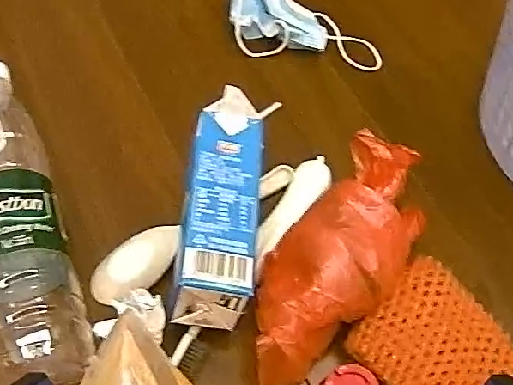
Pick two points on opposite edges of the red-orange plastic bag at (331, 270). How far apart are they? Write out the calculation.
Actual size ≈ 6.6 cm
Opposite edges: (284, 235), (378, 304)
Size in the image = √((378 − 284)² + (304 − 235)²) = 117 px
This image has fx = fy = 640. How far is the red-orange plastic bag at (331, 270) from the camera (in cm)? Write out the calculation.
Depth = focal length × actual size / size in the image = 640 × 6.6 / 117 = 36.1 cm
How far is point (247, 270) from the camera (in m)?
0.332
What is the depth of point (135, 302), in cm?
34.4
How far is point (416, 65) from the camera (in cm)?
50.7
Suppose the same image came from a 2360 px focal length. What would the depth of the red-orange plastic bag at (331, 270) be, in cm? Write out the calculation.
Depth = focal length × actual size / size in the image = 2360 × 6.6 / 117 = 133.1 cm
